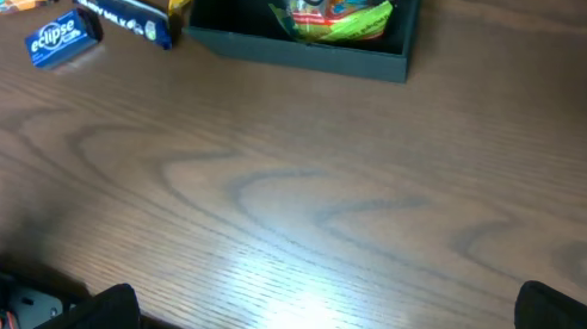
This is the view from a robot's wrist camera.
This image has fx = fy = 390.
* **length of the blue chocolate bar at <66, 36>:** 8 cm
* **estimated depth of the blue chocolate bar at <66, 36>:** 43 cm
